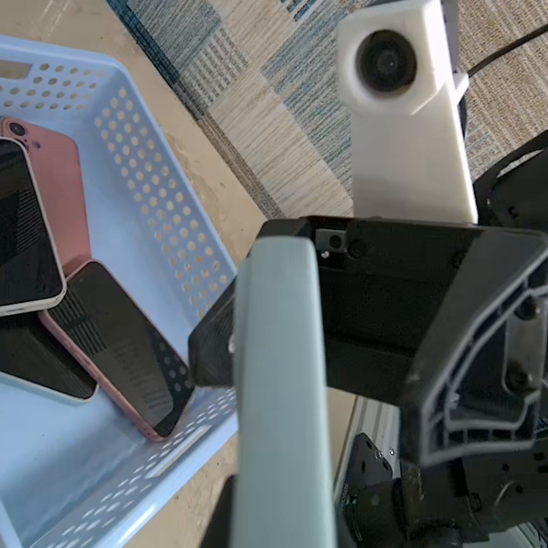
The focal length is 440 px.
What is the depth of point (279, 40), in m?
0.607
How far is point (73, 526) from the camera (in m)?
0.279
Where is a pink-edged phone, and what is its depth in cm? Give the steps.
Location: (52, 149)
Opposite edges: (28, 122), (90, 251)
Apparent size = √((90 − 28)² + (251 − 122)²) = 143 px
True size ≈ 12.5 cm
Distance from the camera = focal length × true size ÷ apparent size = 440 × 12.5 ÷ 143 = 38.5 cm
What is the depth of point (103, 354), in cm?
35.1
